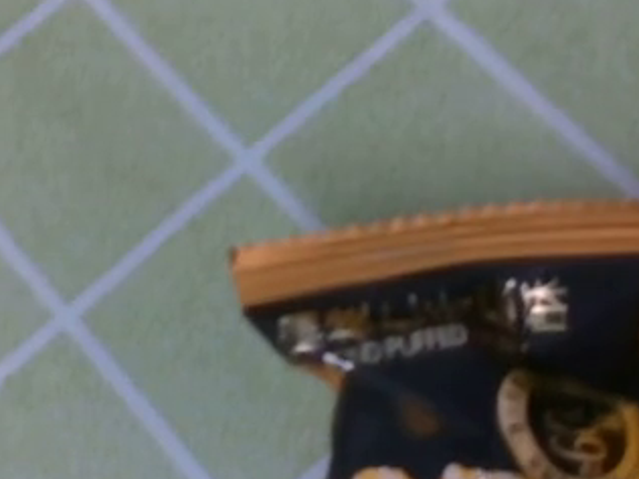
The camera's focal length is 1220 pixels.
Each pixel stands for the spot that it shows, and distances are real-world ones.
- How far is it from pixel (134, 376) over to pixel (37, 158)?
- 44 mm
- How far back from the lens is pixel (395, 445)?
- 158 mm
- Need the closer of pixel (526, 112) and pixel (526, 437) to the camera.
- pixel (526, 437)
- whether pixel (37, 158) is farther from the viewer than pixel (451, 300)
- yep
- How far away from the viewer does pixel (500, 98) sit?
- 202 mm
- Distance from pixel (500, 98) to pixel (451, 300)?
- 49 mm
